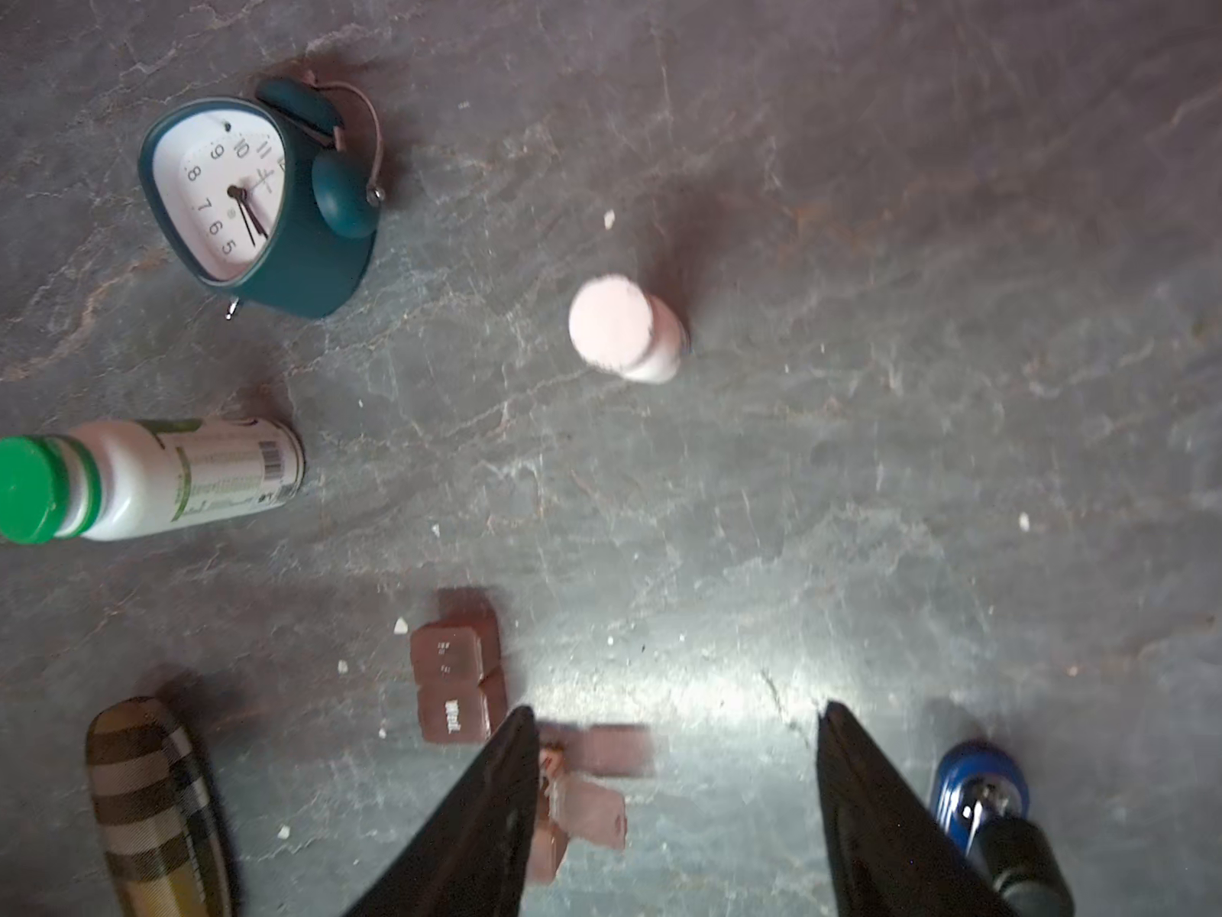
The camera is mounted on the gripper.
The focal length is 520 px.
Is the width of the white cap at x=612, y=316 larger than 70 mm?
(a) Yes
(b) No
(b)

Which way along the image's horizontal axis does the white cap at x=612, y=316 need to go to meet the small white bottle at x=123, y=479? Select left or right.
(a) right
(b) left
(b)

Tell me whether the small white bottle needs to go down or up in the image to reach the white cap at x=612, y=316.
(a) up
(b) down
(a)

